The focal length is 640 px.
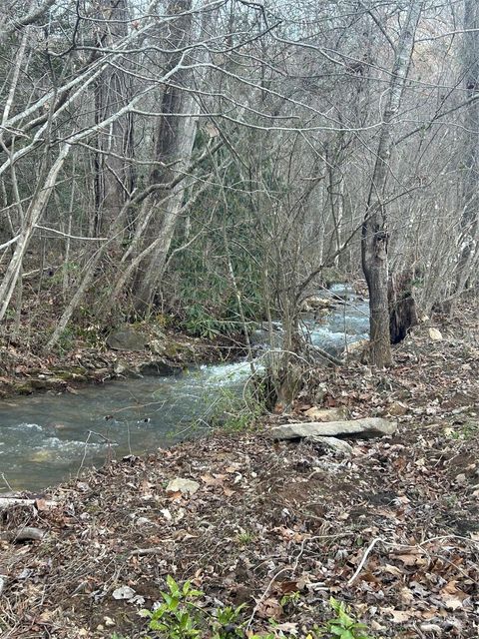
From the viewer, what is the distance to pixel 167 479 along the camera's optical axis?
5684 mm

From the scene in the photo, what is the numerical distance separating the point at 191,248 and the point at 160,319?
159 cm

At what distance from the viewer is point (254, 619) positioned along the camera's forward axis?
337cm

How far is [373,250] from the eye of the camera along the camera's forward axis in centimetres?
881

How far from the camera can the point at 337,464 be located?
5.43 m

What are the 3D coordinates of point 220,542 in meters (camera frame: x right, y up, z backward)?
(-0.13, -1.48, -4.21)

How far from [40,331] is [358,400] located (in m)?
5.84

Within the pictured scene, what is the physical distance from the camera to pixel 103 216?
12.6 meters

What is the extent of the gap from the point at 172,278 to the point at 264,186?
5.76 metres

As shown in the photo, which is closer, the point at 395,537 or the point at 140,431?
the point at 395,537

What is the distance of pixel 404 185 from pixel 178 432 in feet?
14.2

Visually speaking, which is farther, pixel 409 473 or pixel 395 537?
pixel 409 473

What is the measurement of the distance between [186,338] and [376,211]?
18.3 ft

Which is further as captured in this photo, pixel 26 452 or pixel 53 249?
pixel 53 249

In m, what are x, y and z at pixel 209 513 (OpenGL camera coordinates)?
(-0.23, -1.47, -4.80)

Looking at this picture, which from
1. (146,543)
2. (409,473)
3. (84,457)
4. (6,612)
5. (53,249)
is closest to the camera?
(6,612)

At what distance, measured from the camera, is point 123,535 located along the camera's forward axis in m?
4.53

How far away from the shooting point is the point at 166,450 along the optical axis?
6996mm

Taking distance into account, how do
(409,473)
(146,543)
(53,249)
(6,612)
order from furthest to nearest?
1. (53,249)
2. (409,473)
3. (146,543)
4. (6,612)

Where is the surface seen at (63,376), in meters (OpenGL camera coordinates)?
(-2.75, -0.90, -9.93)

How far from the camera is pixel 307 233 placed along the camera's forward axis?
8.95 meters

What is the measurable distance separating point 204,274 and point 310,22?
720 centimetres

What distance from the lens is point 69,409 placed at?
346 inches
